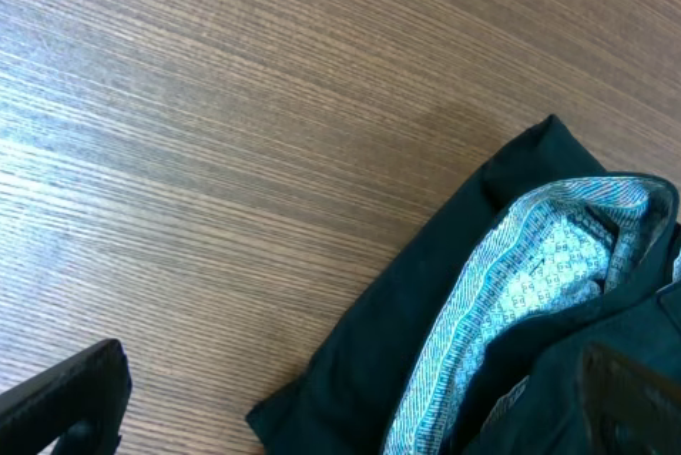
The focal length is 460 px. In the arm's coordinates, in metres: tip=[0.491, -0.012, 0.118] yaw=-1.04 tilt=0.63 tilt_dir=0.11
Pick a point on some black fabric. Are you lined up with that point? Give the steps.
Black fabric: pixel (328, 412)
Where the gripper would land if lowered straight down: (274, 298)
Error right in the picture ≈ 0.025 m
Error up in the picture ≈ -0.052 m
Picture right, in the arm's axes = (cos(yaw), sin(yaw)) = (cos(-1.04), sin(-1.04)) = (0.506, -0.862)
Picture up, in the arm's axes = (-sin(yaw), cos(yaw)) = (0.862, 0.506)
Move = error right × picture right + error up × picture up = 0.025 × (0.506, -0.862) + (-0.052) × (0.862, 0.506) = (-0.032, -0.048) m
Target = tip + move = (0.491, -0.012) + (-0.032, -0.048) = (0.459, -0.060) m
Distance to move = √((-0.032)² + (-0.048)²) = 0.058 m
Lined up (within 0.02 m)? 0.058 ≥ 0.02, so no
